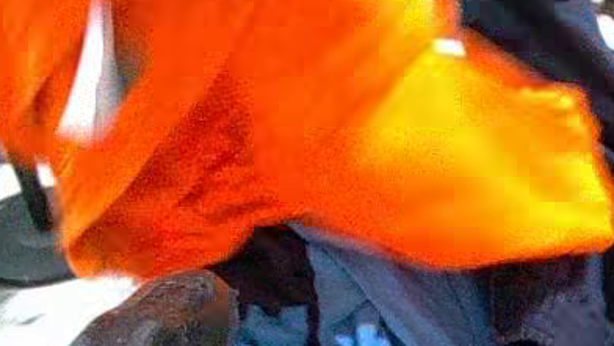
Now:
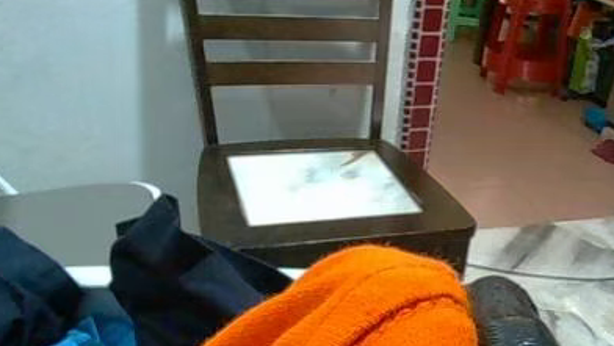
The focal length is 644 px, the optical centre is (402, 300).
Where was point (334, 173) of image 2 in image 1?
hidden
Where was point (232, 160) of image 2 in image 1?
hidden
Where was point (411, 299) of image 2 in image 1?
moved
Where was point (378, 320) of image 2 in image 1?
moved
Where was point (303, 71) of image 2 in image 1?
out of view
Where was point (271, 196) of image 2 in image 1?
hidden
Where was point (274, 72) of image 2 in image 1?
out of view
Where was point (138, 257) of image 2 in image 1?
out of view
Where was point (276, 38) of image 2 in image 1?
out of view
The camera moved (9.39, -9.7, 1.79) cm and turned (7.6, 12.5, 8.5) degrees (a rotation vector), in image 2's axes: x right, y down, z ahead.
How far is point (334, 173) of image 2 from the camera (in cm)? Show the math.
Same point in image 1: hidden, so can't triangulate
Estimated depth ≈ 112.2 cm
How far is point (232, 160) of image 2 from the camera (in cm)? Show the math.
Same point in image 1: hidden, so can't triangulate
Estimated depth ≈ 112.2 cm
